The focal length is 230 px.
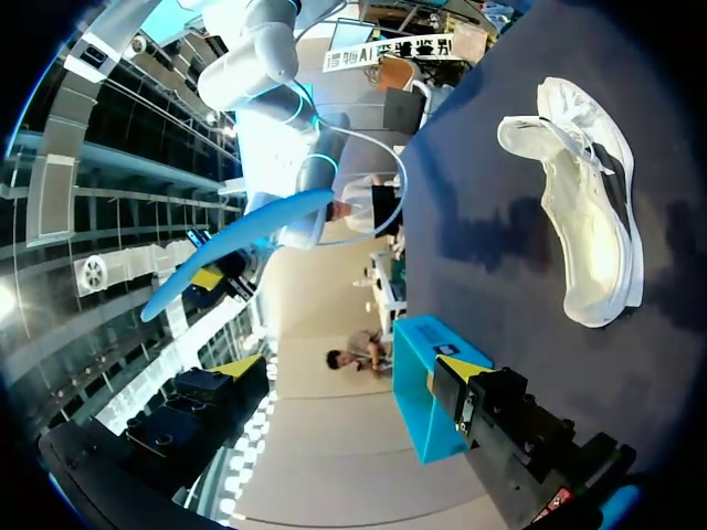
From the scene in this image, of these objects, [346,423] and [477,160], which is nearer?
[477,160]

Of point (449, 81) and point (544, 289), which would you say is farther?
point (449, 81)

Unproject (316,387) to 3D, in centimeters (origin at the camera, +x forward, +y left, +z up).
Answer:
(232.1, 38.4, -127.7)

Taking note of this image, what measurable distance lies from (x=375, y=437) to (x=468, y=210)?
200.8 cm

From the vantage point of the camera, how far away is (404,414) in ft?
2.13

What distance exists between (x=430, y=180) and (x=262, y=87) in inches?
21.93

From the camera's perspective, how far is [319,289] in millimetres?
2556

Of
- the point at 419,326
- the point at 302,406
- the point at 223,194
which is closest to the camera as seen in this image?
the point at 419,326

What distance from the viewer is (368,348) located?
2.36 m

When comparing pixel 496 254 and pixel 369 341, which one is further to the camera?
pixel 369 341

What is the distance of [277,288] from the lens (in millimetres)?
2523

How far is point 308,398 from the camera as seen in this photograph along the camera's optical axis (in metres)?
2.22

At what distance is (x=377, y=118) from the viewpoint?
1805 mm

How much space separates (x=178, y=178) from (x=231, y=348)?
173.91 inches

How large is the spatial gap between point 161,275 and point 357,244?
3.72m

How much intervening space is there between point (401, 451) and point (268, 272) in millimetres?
2207

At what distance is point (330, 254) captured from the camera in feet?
7.95

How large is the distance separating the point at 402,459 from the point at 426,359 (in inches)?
63.99

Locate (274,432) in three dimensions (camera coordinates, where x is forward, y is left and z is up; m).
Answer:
(1.730, 0.725, -1.523)

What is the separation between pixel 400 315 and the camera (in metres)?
1.76

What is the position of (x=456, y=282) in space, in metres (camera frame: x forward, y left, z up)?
(0.579, -0.281, -0.031)

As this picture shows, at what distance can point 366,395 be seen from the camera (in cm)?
225.2

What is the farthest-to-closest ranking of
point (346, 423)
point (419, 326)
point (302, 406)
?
1. point (302, 406)
2. point (346, 423)
3. point (419, 326)
